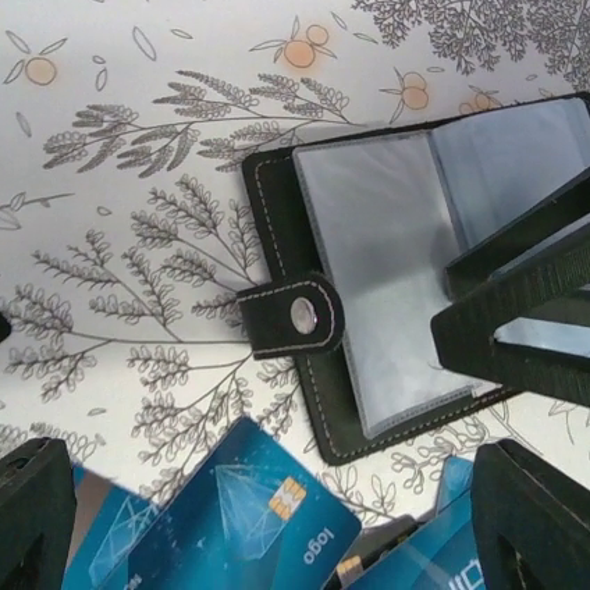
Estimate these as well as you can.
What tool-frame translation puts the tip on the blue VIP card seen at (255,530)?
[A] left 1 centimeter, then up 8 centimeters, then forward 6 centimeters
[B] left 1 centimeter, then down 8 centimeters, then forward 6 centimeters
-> B
